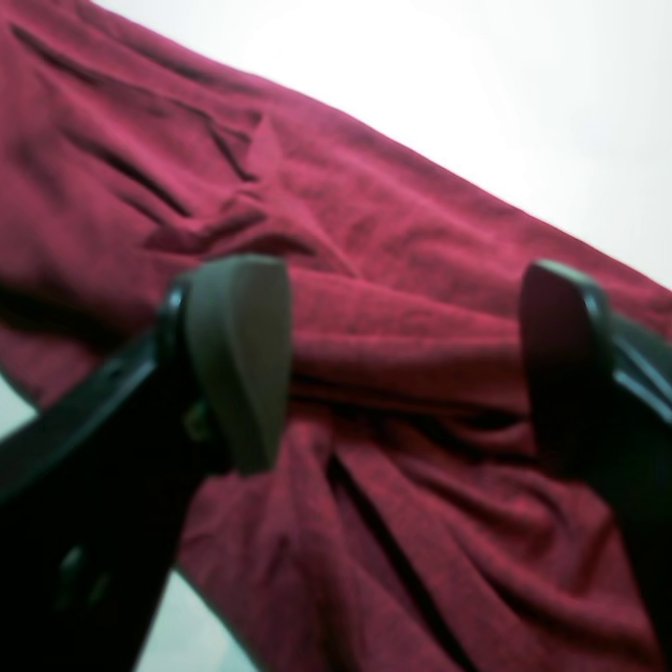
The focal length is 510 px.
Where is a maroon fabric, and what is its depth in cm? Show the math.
Position in the image: (72, 160)
Edge pixels: (229, 623), (442, 170)
Size in the image = √((442 - 229)² + (623 - 170)²) = 501 px
Physical size ≈ 19.3 cm
Depth = focal length · physical size / size in the image = 510 · 19.3 / 501 = 19.6 cm
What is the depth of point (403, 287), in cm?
20.8
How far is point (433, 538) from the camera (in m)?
0.17
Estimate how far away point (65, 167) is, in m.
0.21
